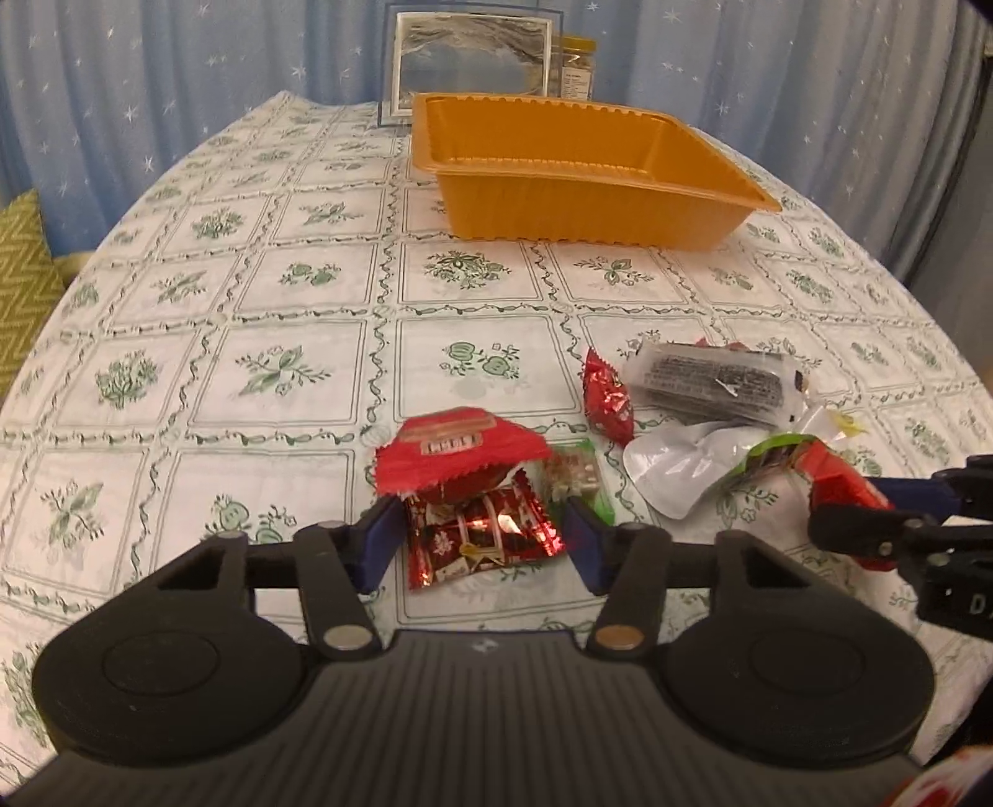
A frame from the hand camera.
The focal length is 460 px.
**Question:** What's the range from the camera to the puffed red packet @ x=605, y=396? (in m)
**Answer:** 0.194 meters

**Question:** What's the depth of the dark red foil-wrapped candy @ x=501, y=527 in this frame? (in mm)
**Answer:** 154 millimeters

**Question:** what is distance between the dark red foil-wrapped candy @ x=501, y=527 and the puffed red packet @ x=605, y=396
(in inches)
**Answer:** 3.0 inches

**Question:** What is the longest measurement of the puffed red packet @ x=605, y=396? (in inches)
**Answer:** 1.6 inches

